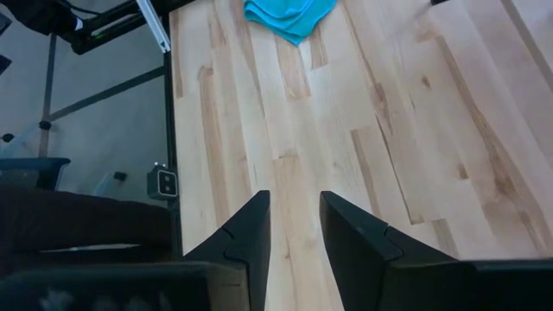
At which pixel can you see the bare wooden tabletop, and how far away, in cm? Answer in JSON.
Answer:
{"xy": [363, 130], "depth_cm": 43.7}

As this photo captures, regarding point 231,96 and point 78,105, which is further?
point 78,105

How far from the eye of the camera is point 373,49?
1.531ft

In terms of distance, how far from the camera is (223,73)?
0.556 m

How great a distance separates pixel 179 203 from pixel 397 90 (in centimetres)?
41.6

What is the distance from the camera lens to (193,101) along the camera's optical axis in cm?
56.1

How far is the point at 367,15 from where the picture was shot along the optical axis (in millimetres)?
488

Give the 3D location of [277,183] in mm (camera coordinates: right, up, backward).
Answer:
(5, -46, -458)

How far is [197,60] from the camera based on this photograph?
588mm

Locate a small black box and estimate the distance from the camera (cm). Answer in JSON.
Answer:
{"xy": [164, 182], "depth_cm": 48.2}

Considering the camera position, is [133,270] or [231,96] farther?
[231,96]

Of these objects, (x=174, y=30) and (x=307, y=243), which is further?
(x=174, y=30)

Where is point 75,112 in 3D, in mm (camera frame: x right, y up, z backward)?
(-1402, 298, -1961)

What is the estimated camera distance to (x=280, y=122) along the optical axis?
0.487m

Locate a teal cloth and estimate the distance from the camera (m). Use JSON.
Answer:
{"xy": [288, 14], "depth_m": 0.523}

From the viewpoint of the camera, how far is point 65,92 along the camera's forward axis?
2063mm

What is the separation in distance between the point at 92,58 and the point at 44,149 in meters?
0.739

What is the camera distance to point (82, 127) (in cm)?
189.4

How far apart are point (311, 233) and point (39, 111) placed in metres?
2.533

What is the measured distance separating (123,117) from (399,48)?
1782 mm
